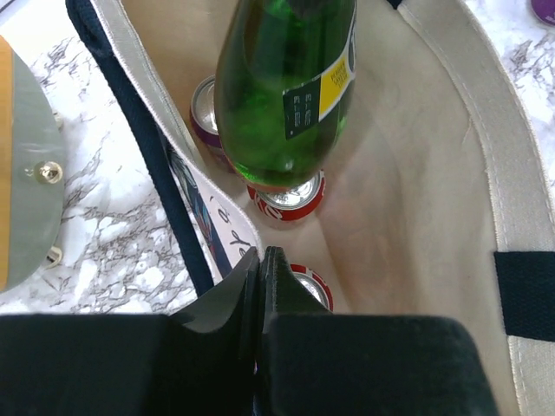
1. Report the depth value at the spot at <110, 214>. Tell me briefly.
376 mm, roughly.
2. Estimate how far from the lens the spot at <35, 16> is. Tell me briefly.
It's roughly 409 mm from the lens.
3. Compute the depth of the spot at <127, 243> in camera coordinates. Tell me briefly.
It's roughly 372 mm from the lens.
